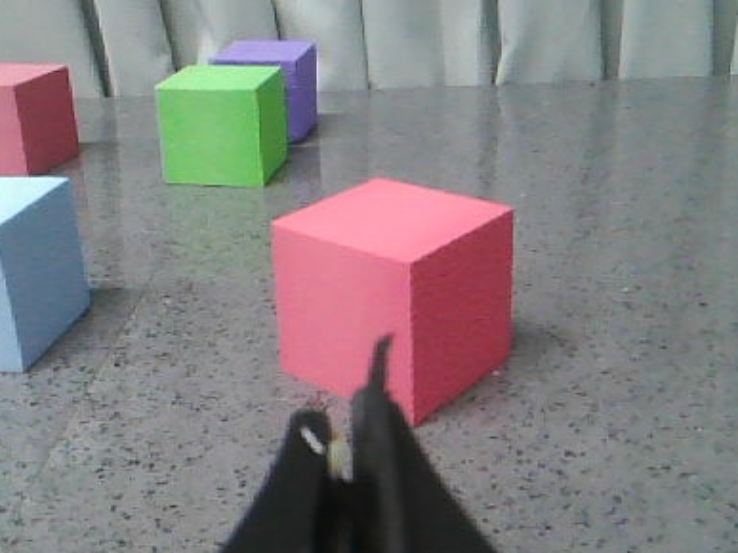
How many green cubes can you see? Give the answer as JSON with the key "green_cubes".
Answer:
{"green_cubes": 1}
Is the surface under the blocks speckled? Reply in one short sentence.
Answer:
Yes, the grey surface is covered in dark speckles.
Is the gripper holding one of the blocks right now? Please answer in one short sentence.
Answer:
No, the gripper isn't holding any of the blocks.
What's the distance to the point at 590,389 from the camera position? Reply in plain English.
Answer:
Close to 32.4 centimeters.
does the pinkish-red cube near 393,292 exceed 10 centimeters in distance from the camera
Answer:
yes
